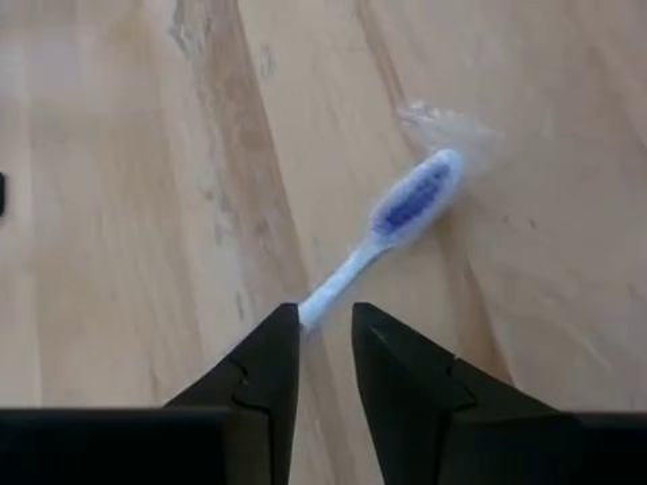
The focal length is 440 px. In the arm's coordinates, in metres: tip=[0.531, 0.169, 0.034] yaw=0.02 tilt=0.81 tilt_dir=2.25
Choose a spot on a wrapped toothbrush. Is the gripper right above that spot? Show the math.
Wrapped toothbrush: pixel (380, 241)
Going straight down, the gripper lands at: (363, 324)
Offset right in the image: about 0.006 m
Offset up in the image: about 0.025 m
Image right, in the arm's axes = (cos(yaw), sin(yaw)) = (cos(0.02), sin(0.02)) = (1.000, 0.020)
Image up, in the arm's axes = (-sin(yaw), cos(yaw)) = (-0.020, 1.000)
Move = offset right * image right + offset up * image up = 0.006 * (1.000, 0.020) + 0.025 * (-0.020, 1.000) = (0.005, 0.025) m
New position = tip + move = (0.531, 0.169) + (0.005, 0.025) = (0.536, 0.194) m
Distance to move = sqrt(0.005^2 + 0.025^2) = 0.025 m
Lined up (within 0.02 m)? 0.025 >= 0.02, so no
